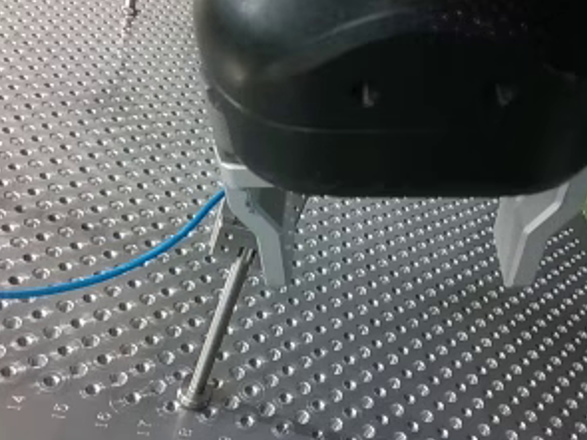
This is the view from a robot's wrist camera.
the post at (x=215, y=329) depth (from camera): 11.8 inches
the tabletop at (x=440, y=377) observed depth: 15.6 inches
distance from pixel (x=94, y=48) to the post at (x=215, y=329): 16.1 inches
